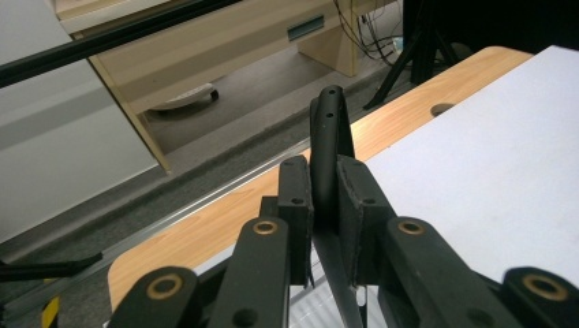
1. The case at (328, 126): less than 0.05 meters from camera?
No.
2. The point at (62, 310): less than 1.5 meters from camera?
Yes.
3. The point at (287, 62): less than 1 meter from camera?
No.
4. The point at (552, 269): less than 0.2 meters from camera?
No.
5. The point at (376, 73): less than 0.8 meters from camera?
No.
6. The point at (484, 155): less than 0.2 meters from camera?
No.
